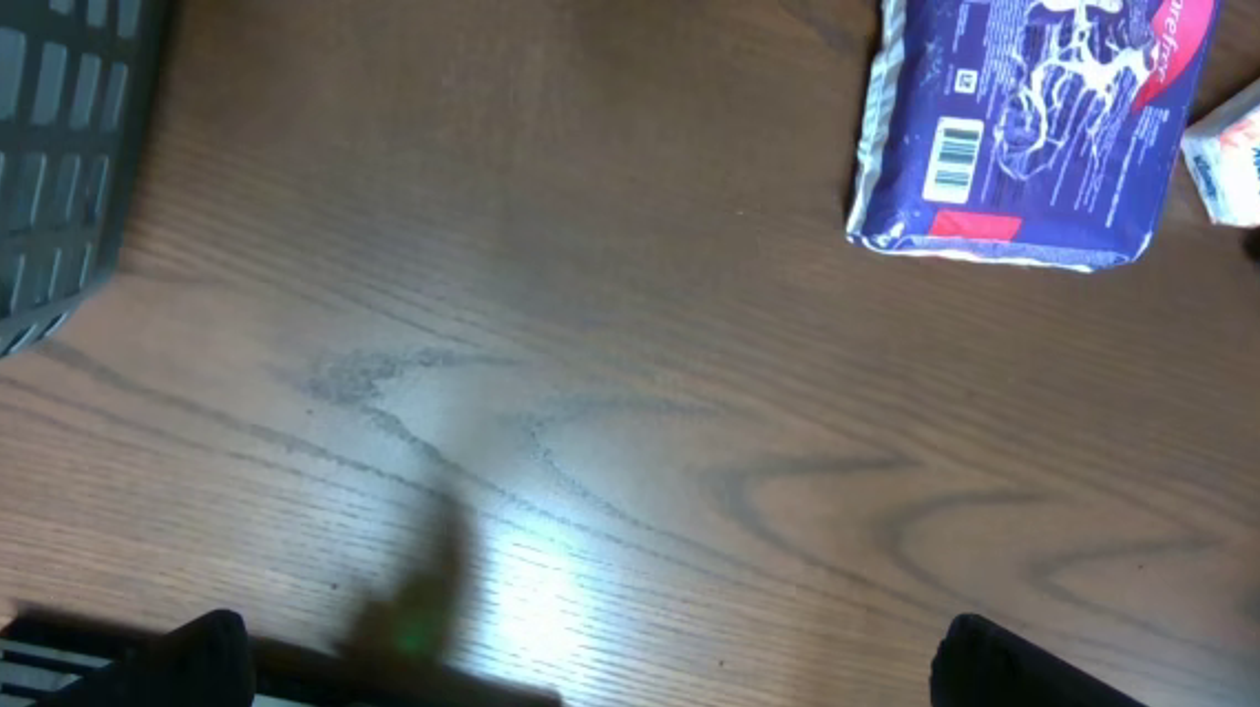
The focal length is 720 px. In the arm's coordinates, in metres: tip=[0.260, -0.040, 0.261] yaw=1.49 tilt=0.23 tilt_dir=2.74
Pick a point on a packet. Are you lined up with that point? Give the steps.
Packet: pixel (1029, 89)
Where the gripper would land: (545, 338)
Gap right in the image ≈ 0.200 m
Gap up in the image ≈ 0.115 m
Image right, in the arm's axes = (cos(yaw), sin(yaw)) = (cos(1.49), sin(1.49)) = (0.081, 0.997)
Image up, in the arm's axes = (-sin(yaw), cos(yaw)) = (-0.997, 0.081)
Move = gap right * image right + gap up * image up = 0.200 * (0.081, 0.997) + 0.115 * (-0.997, 0.081) = (-0.098, 0.209) m
New position = tip + move = (0.260, -0.040) + (-0.098, 0.209) = (0.162, 0.169) m
Distance to move = sqrt((-0.098)^2 + 0.209^2) = 0.231 m
Lined up (within 0.02 m)? 0.231 >= 0.02, so no
